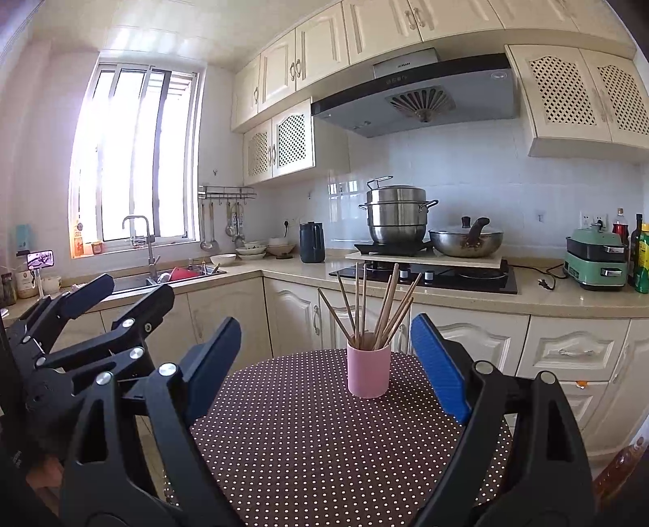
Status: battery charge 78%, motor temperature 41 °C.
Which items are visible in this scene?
The scene contains a table with a dotted cover, a pink cup of wooden sticks, a steel pot, a lidded pan, a stove, a range hood, a black kettle, a green appliance, a sink, bottles and cabinets.
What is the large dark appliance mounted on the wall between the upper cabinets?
It is a range hood.
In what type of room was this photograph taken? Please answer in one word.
Kitchen
Which is the closer of the two, the wok at x=467, y=241 or the pink cup at x=368, y=372? Answer in JSON.
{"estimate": "pink cup"}
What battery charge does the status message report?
78%
How far is it from the sink at x=133, y=281 over to the brown dotted cloth at x=316, y=450, in cm? Answer in JSON.
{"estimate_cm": 128.0}
